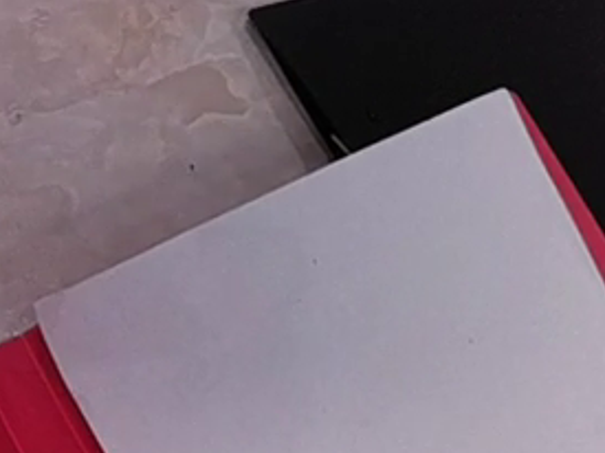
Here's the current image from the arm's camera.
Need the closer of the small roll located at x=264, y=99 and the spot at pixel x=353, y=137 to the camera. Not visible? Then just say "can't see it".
can't see it

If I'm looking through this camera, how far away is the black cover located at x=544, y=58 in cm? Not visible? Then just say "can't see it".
39.6 centimeters

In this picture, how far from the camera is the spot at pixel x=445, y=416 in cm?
27.7 centimeters

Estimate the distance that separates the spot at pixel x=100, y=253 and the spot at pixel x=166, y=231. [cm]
2.8 centimeters

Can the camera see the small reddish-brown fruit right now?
no

